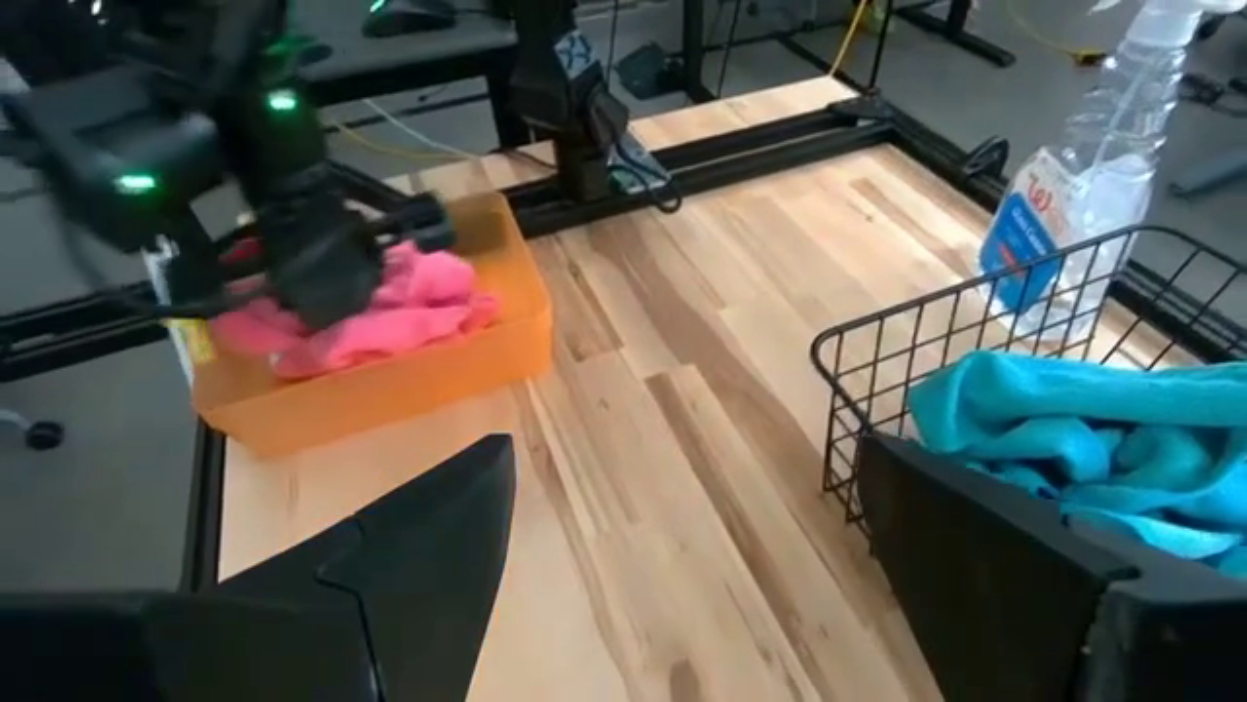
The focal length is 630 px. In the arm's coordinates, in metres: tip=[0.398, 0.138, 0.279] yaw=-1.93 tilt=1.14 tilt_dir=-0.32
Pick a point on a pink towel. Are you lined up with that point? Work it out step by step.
Pink towel: pixel (400, 312)
Going straight down, the gripper lands: below the picture
Gap right in the picture ≈ -0.203 m
Gap up in the picture ≈ 0.286 m
Picture right, in the arm's axes = (cos(yaw), sin(yaw)) = (cos(-1.93), sin(-1.93)) = (-0.352, -0.936)
Picture up, in the arm's axes = (-sin(yaw), cos(yaw)) = (0.936, -0.352)
Move = gap right * picture right + gap up * picture up = -0.203 * (-0.352, -0.936) + 0.286 * (0.936, -0.352) = (0.339, 0.089) m
New position = tip + move = (0.398, 0.138) + (0.339, 0.089) = (0.737, 0.227) m
Distance to move = sqrt(0.339^2 + 0.089^2) = 0.350 m
Lined up (within 0.02 m)? 0.350 >= 0.02, so no
